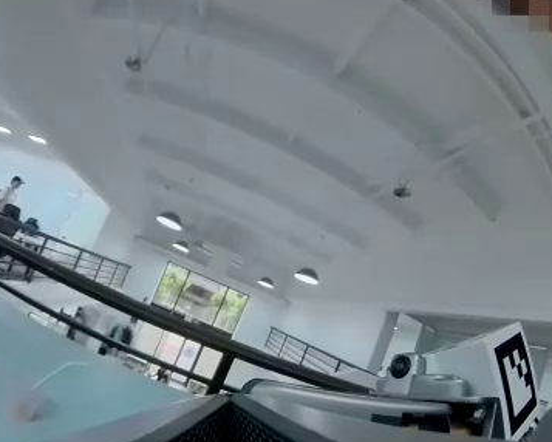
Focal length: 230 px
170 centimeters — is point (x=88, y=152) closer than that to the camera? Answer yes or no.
no
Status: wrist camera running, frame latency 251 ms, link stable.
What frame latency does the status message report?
The reported frame latency is 251 ms.
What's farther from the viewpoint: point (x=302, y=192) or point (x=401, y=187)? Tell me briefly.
Farther: point (x=302, y=192)
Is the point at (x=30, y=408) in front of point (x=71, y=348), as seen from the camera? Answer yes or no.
yes
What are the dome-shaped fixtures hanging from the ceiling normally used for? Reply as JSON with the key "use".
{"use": "lighting the room"}
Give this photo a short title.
Tilted view of a bright indoor hall
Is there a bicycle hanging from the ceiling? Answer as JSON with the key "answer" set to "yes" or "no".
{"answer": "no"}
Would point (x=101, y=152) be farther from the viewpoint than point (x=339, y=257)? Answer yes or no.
no
